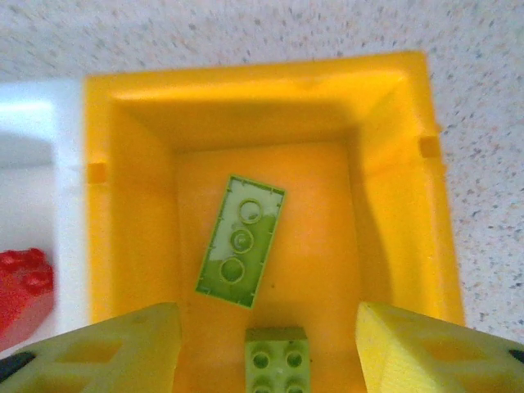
Query: To group a napkin with the red lego seen at column 26, row 272, which side of the photo, right or left, should it be placed on?
Result: left
Query: If the hand sits mid-frame, which side of it, right or left, has less room to spare because of the white container seen at column 42, row 190?
Result: left
